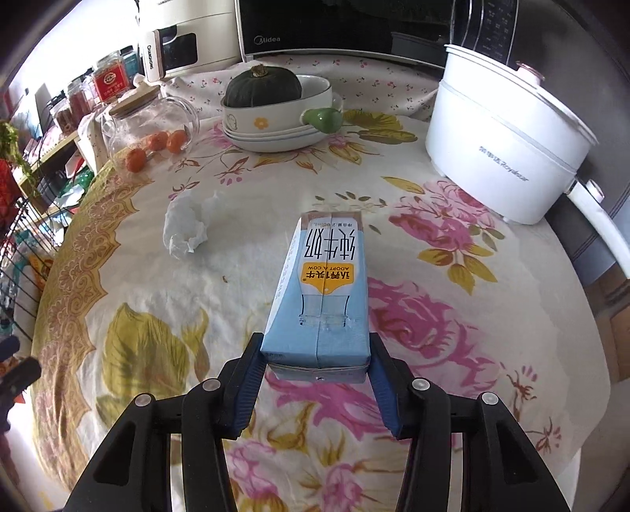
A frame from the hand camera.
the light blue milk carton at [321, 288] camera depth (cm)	12
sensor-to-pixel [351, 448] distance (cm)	13
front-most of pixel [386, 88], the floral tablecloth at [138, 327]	floral tablecloth at [138, 327]
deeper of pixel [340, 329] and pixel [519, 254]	pixel [519, 254]
